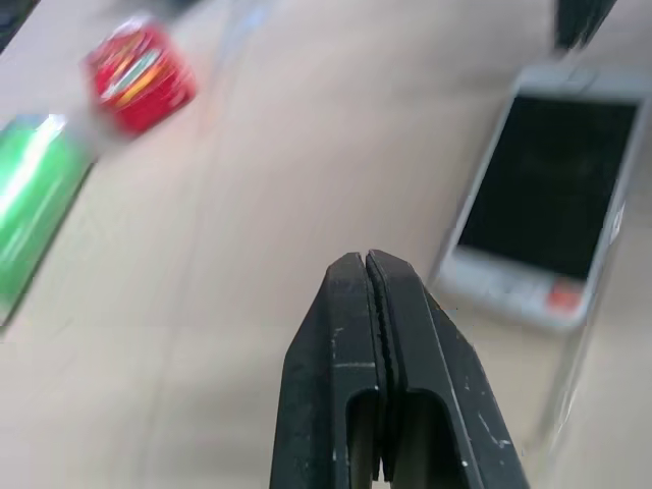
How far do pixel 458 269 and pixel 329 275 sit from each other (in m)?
0.103

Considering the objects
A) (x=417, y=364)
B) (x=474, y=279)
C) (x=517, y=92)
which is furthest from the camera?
(x=517, y=92)

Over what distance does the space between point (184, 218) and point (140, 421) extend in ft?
0.371

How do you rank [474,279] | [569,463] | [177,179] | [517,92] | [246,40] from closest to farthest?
1. [569,463]
2. [474,279]
3. [517,92]
4. [177,179]
5. [246,40]

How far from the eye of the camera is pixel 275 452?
2.08 inches

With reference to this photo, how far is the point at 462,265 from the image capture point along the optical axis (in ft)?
0.547

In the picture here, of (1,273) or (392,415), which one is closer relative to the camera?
(392,415)

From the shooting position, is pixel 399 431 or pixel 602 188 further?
pixel 602 188

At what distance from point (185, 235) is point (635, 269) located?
21.2cm

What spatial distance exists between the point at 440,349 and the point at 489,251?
11.4 centimetres

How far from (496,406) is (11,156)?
1.007 ft

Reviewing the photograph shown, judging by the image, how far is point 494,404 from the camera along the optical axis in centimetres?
5.8

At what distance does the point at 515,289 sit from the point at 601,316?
0.029m

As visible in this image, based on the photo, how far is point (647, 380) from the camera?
127 mm

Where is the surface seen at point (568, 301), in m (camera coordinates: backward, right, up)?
(-0.146, 0.089, -0.020)

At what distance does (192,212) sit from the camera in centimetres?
23.9

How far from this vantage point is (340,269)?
0.266ft

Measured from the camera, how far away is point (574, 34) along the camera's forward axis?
0.175 metres

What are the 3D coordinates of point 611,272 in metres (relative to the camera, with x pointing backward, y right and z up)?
(-0.147, 0.106, -0.010)

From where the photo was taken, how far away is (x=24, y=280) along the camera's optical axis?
0.245 meters

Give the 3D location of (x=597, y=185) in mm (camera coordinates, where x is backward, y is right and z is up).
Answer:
(-165, 113, 25)

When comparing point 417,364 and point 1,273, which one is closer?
point 417,364

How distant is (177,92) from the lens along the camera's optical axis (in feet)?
0.972
